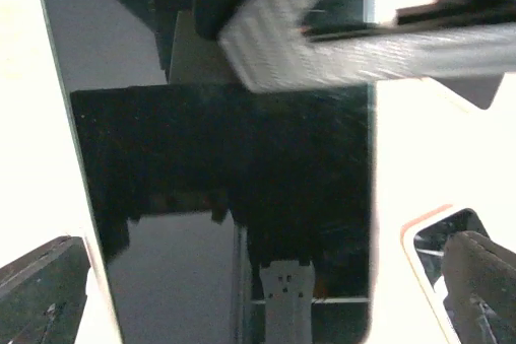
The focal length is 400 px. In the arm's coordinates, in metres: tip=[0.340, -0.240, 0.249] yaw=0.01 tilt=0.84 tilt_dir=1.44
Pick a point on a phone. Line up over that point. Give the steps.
Phone: at (228, 176)
Going straight down, the gripper lands at: (261, 257)
Gap right in the picture ~ -0.010 m
Gap up in the picture ~ 0.018 m
Picture right, in the arm's axes = (cos(yaw), sin(yaw)) = (cos(0.01), sin(0.01)) = (1.000, 0.010)
Picture up, in the arm's axes = (-sin(yaw), cos(yaw)) = (-0.010, 1.000)
Move = gap right * picture right + gap up * picture up = -0.010 * (1.000, 0.010) + 0.018 * (-0.010, 1.000) = (-0.010, 0.018) m
New position = tip + move = (0.340, -0.240) + (-0.010, 0.018) = (0.330, -0.222) m
Length of the move = sqrt((-0.010)**2 + 0.018**2) = 0.021 m
Lined up before the move (within 0.02 m)? 0.021 >= 0.02, so no
